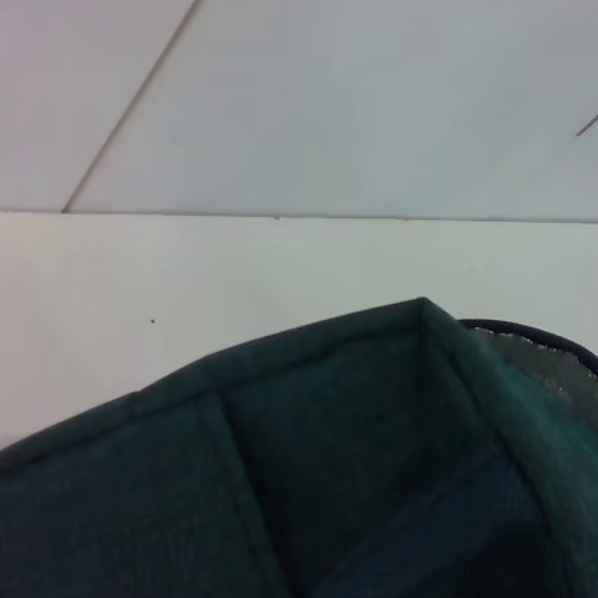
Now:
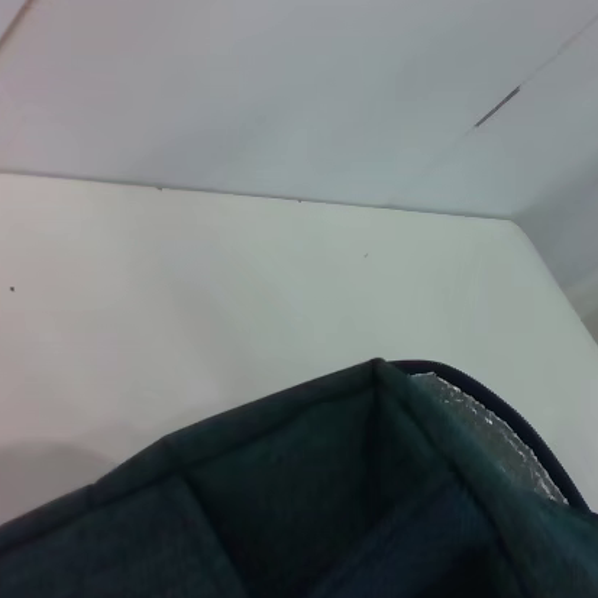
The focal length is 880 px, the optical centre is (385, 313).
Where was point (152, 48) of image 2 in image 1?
[267, 90]
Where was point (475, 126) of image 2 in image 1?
[576, 136]
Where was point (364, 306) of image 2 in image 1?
hidden
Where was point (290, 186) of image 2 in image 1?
[395, 206]
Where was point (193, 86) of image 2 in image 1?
[304, 121]
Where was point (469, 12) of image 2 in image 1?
[568, 28]
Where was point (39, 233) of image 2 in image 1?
[170, 267]
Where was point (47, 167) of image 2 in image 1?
[173, 204]
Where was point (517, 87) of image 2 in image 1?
out of view
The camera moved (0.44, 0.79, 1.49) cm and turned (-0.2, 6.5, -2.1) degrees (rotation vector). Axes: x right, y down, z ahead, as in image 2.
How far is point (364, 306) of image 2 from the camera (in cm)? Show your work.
Match in image 1: hidden, so can't triangulate
Estimated depth ≈ 60.8 cm
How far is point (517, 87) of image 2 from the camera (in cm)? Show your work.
Match in image 1: out of view, so can't triangulate
Estimated depth ≈ 62.7 cm
